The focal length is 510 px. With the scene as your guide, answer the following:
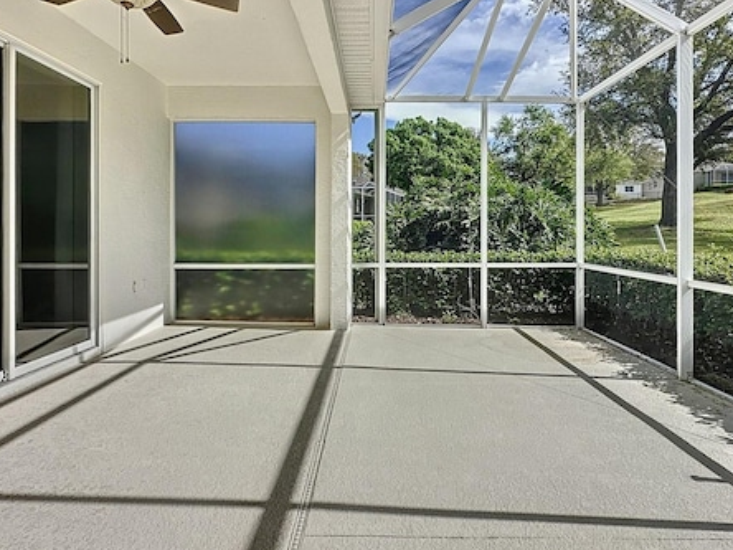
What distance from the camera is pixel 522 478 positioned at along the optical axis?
2527mm

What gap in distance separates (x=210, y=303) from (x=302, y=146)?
87.9 inches

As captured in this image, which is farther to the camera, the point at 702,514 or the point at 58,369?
the point at 58,369

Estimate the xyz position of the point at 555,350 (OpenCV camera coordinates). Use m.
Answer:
(1.90, 0.74, 5.10)

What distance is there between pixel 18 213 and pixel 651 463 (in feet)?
14.9

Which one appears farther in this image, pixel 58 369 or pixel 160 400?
pixel 58 369

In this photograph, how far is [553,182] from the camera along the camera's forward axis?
6171 millimetres

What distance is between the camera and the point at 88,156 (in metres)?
4.69

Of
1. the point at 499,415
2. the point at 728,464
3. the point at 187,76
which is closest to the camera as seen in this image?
the point at 728,464

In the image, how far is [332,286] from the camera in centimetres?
607

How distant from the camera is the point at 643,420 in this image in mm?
3269

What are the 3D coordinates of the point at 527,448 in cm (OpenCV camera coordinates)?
(89, 94, 286)

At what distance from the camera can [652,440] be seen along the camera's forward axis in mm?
2963

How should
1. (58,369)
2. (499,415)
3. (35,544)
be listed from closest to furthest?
(35,544)
(499,415)
(58,369)

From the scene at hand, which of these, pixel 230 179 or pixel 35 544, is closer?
pixel 35 544

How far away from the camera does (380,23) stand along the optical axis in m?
3.56

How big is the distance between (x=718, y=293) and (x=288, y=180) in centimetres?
453

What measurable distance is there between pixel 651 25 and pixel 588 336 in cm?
328

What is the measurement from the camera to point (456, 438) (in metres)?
2.99

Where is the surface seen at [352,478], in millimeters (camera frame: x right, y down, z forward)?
(-62, 962, 2539)

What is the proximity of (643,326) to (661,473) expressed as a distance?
275 cm

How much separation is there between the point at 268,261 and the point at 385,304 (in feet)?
5.07

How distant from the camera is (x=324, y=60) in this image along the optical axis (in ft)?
13.3
